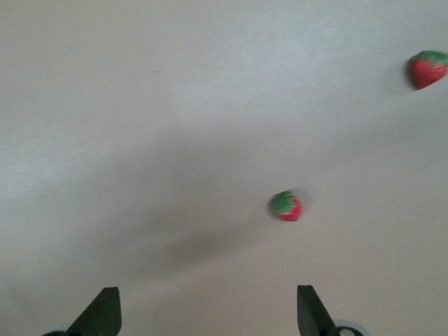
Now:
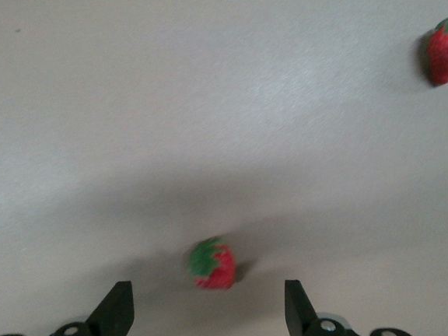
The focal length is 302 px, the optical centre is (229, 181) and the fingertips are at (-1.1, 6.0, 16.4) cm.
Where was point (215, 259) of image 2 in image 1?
[292, 202]
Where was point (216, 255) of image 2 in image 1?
[294, 199]
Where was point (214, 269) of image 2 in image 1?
[293, 208]
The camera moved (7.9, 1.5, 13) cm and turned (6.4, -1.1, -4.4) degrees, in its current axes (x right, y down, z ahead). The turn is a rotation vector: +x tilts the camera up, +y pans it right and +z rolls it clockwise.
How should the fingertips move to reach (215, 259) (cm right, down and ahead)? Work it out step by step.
In image 1: (292, 202)
Lens distortion: small
With the camera's turn undone = (292, 202) rotated by (-6.4, 1.1, 4.4) degrees = (296, 242)
Shift in x = 296 - 215 = 81 px
Pixels from centre = 296 - 229 = 67 px
Depth = (focal length * move right - pixels from centre * move ahead) / shift = (302 * 7.9 - 67 * 13) / 81 = (2385.8 - 871) / 81 = 1514.8 / 81 = 18.7 cm
Right of the camera = (x - centre x) * depth / focal length = (215 - 229) * 18.7 / 302 = -0.9 cm
Down from the camera = (y - centre y) * depth / focal length = (259 - 181) * 18.7 / 302 = 4.8 cm
Offset = (right, down, depth) - fingertips = (-0.9, 4.8, 18.7) - (-1.1, 6.0, 16.4) = (0.2, -1.2, 2.3) cm
Would closing now pinch that exact spot? no
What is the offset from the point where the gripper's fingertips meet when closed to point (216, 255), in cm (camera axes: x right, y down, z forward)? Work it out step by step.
In image 1: (294, 199)
Lens distortion: small
With the camera's turn undone = (294, 199) rotated by (-6.4, 1.1, 4.4) degrees = (298, 239)
Shift in x = 298 - 216 = 82 px
Pixels from centre = 298 - 229 = 69 px
Depth = (focal length * move right - pixels from centre * move ahead) / shift = (302 * 7.9 - 69 * 13) / 82 = (2385.8 - 897) / 82 = 1488.8 / 82 = 18.2 cm
Right of the camera = (x - centre x) * depth / focal length = (216 - 229) * 18.2 / 302 = -0.8 cm
Down from the camera = (y - centre y) * depth / focal length = (255 - 181) * 18.2 / 302 = 4.5 cm
Offset = (right, down, depth) - fingertips = (-0.8, 4.5, 18.2) - (-1.1, 6.0, 16.4) = (0.3, -1.5, 1.8) cm
Would closing now pinch that exact spot? no
